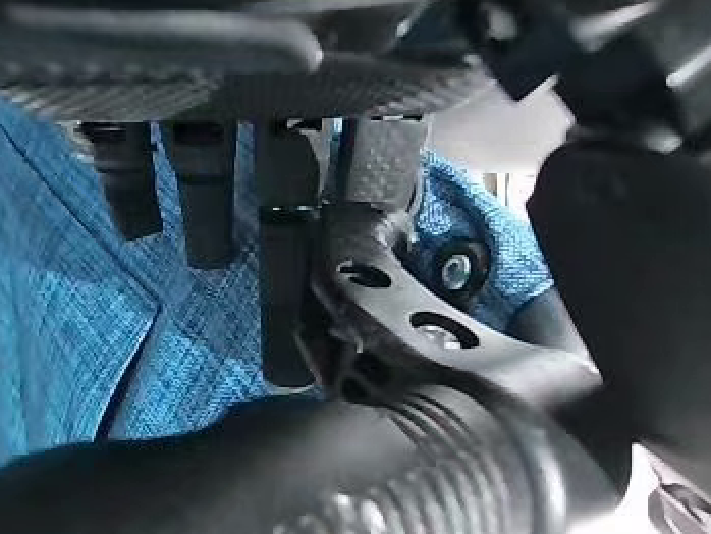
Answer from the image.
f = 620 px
Looking at this photo, what's the depth of point (194, 424)?
(1) 30.3cm (2) 14.6cm
-> 2
Roughly how much farther back than point (693, 522) is point (221, 155)? I need it in centimetres.
-> 2.6cm
How far is point (693, 522) from point (194, 424)?
(1) 10.0cm (2) 16.1cm (3) 6.2cm
-> 1
From this vantage point, how far off is point (504, 510)?
(1) 1.1cm (2) 2.1cm (3) 3.7cm (4) 6.8cm
-> 4
What depth does the camera see point (225, 9) at?
(1) 3.0cm (2) 11.1cm (3) 5.8cm
-> 3
Is point (636, 127) more distant from the camera than 3.7cm?
(1) No (2) Yes
-> 2
Kindly provide the distance between point (221, 155) and point (467, 473).
(1) 1.2cm (2) 4.1cm (3) 2.2cm (4) 7.6cm
-> 4
